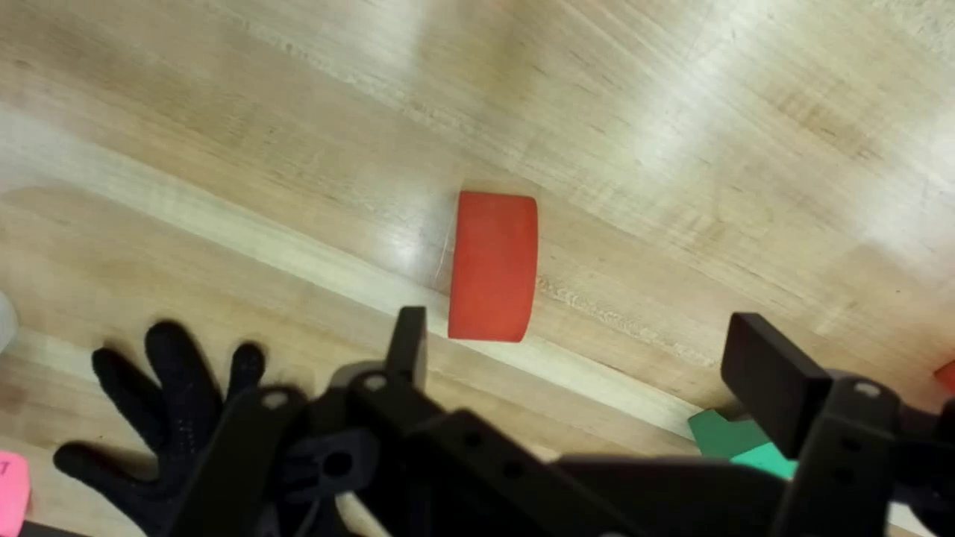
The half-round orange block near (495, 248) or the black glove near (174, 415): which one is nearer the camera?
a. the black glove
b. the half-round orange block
b
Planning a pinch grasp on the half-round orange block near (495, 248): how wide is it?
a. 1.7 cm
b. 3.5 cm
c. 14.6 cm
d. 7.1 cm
b
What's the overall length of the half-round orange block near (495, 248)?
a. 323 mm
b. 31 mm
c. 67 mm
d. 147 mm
c
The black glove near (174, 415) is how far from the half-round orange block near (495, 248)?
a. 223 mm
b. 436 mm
a
